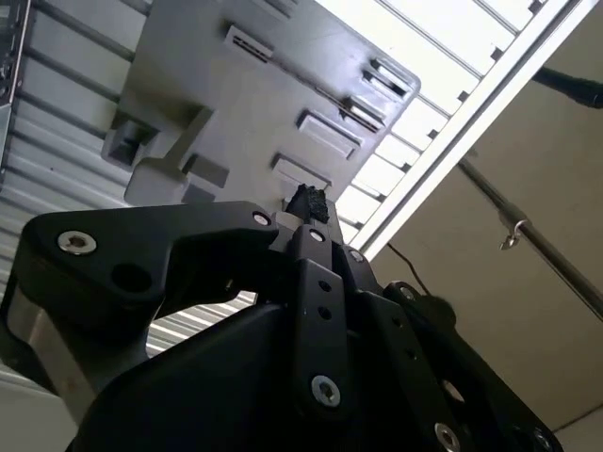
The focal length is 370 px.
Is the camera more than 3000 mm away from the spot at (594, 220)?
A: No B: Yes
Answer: A
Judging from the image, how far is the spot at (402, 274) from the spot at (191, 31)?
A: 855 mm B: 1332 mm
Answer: B
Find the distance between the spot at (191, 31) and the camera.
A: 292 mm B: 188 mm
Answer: A
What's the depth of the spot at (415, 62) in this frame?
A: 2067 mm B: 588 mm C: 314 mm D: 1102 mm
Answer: C
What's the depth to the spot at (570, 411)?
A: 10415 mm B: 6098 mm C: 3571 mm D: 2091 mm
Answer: D
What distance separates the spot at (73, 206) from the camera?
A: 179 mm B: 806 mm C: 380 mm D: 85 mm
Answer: C
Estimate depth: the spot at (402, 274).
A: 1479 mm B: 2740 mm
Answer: A
